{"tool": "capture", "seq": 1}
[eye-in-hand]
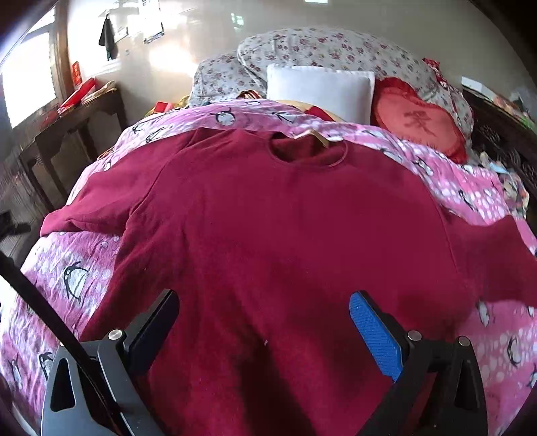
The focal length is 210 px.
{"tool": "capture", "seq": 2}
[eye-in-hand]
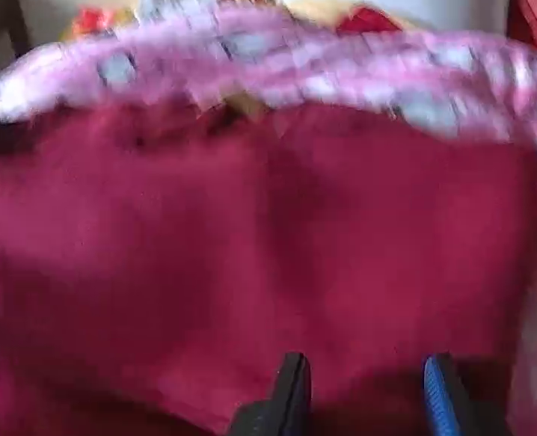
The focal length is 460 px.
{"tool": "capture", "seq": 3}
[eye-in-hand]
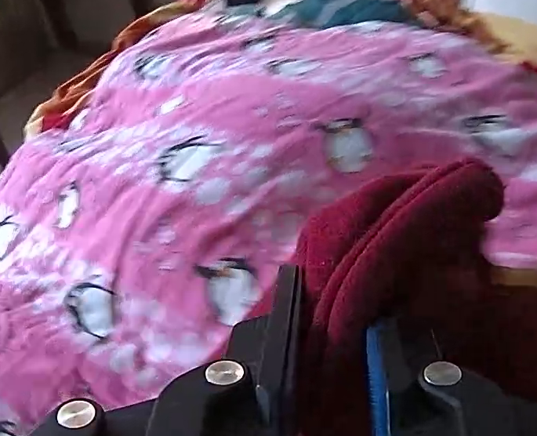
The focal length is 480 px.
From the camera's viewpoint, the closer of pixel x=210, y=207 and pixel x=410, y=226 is pixel x=410, y=226.
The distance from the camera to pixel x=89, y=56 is 2158 mm.
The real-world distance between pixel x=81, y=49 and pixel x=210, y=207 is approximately 2265 mm.
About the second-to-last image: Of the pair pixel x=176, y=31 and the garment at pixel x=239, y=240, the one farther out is pixel x=176, y=31.
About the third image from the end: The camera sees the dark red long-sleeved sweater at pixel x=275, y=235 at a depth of 176 mm.
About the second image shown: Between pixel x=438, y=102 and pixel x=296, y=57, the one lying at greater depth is pixel x=296, y=57.
